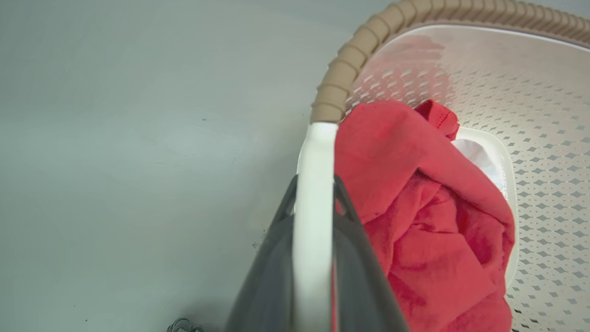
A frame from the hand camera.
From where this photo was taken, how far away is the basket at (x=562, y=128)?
20.8 cm
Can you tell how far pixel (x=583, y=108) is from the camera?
18.3 cm
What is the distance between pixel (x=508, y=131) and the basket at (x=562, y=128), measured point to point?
4.3 cm
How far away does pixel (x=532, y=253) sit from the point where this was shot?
25.2 cm
